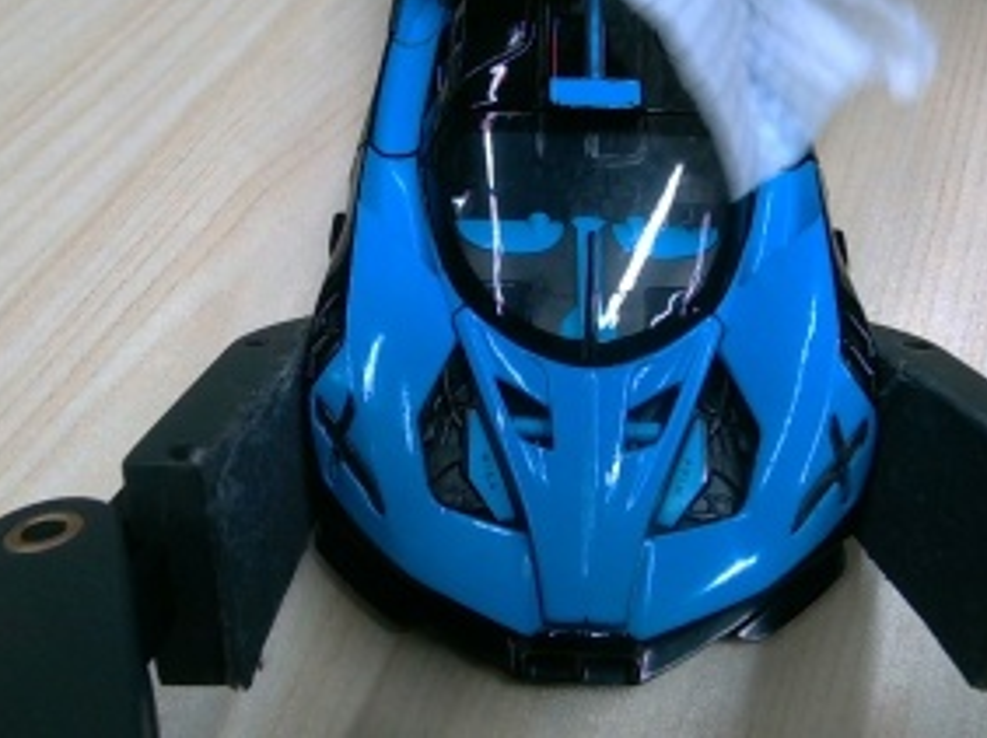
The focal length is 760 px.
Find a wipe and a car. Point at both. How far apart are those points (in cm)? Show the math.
Wipe: at (782, 29), depth ≈ 10.2 cm
Car: at (586, 379), depth ≈ 8.2 cm
Offset in the image plane ≈ 5.4 cm
Depth offset = 10.2 - 8.2 = 2.0 cm
Distance = sqrt(offset in the image plane^2 + depth offset^2) = sqrt(5.4^2 + 2.0^2) = 5.8 cm
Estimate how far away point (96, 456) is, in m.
0.111
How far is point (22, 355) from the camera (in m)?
0.120
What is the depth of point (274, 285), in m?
0.125
